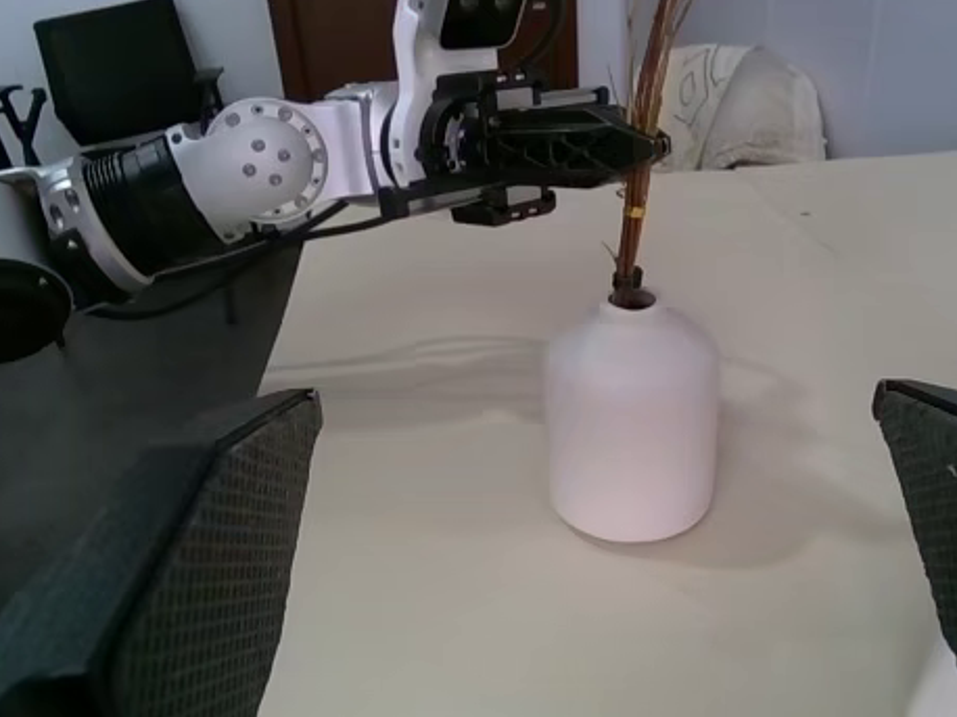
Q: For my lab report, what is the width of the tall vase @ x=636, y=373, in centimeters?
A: roughly 7cm
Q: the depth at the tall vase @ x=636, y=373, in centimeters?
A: Roughly 30cm from the viewpoint.
